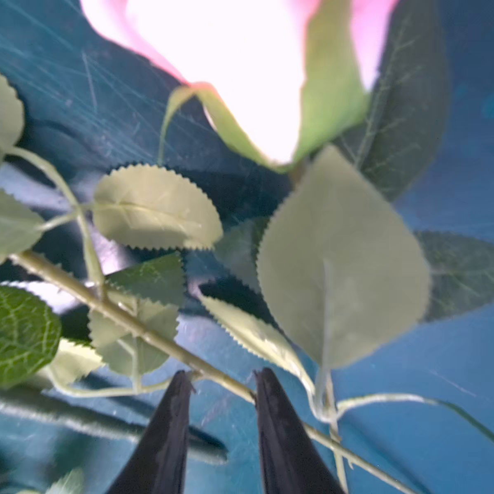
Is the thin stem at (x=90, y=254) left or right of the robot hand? left
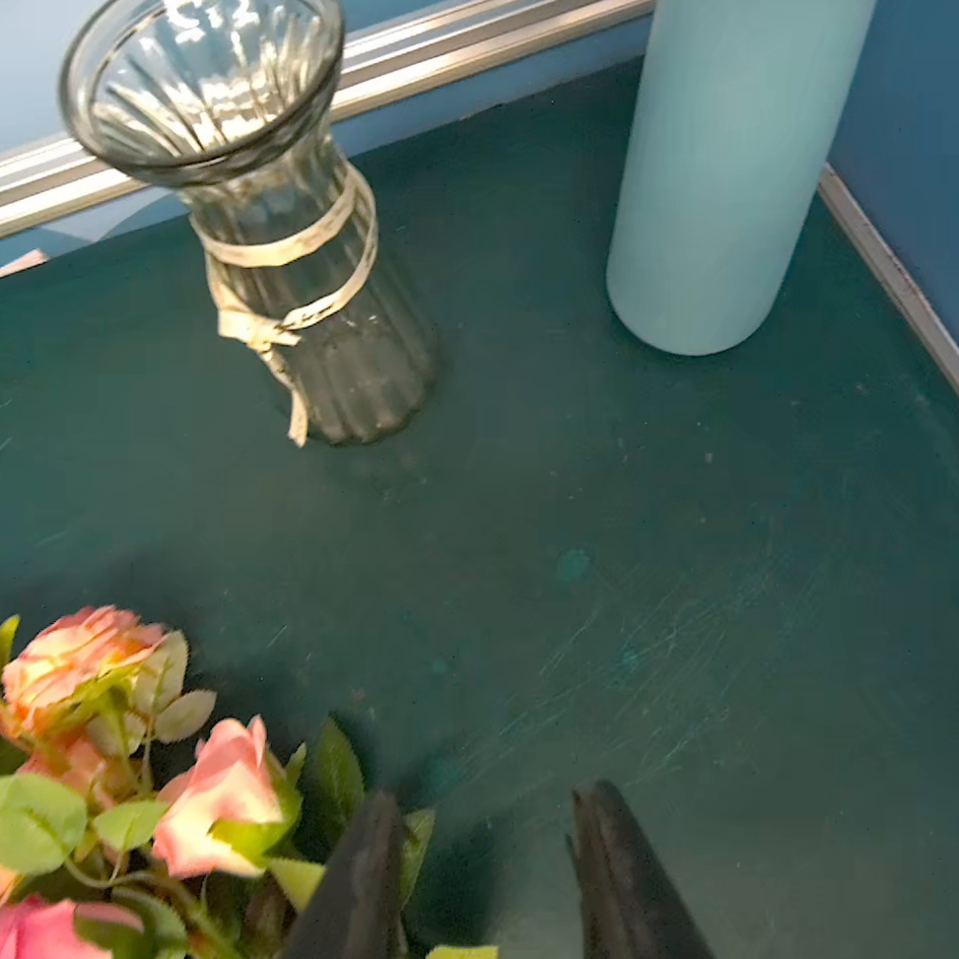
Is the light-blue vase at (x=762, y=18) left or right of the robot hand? right
